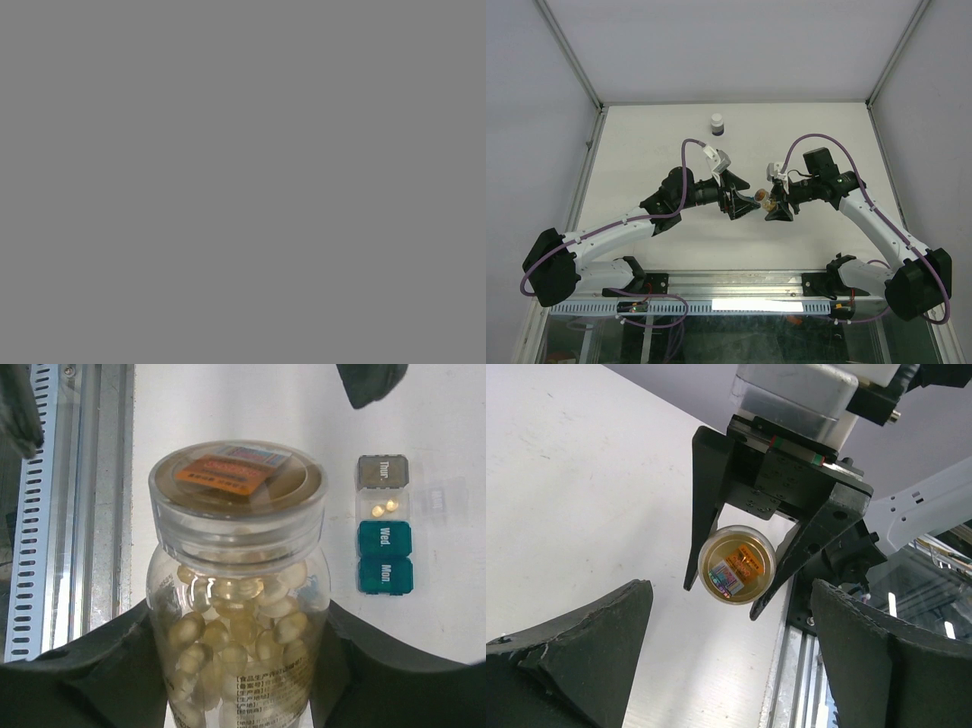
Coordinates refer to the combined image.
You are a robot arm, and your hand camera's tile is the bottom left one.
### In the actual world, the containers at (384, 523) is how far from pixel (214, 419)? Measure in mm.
Approximately 188 millimetres.

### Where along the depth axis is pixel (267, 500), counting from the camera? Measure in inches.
Approximately 2.6 inches.

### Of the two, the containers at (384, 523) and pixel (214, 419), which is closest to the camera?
The containers at (384, 523) is the nearer one.

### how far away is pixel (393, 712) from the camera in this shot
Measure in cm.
The camera is 5.8 centimetres from pixel (393, 712).

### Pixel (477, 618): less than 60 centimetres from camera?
yep

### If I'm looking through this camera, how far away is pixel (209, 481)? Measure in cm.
Roughly 7.2 centimetres from the viewpoint.

